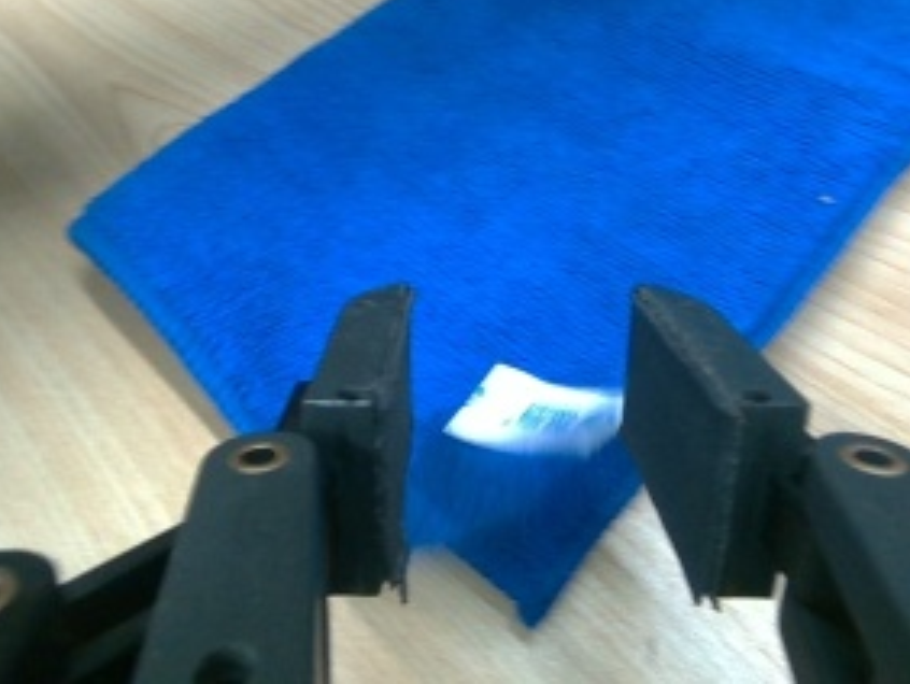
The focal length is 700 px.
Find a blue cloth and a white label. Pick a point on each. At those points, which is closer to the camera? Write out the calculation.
Blue cloth: at (617, 153), depth ~ 18.3 cm
White label: at (530, 408), depth ~ 14.7 cm
Comparison: 14.7 < 18.3
Answer: white label
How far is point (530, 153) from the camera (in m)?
0.19
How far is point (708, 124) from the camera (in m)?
0.18
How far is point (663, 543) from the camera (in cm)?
13.5
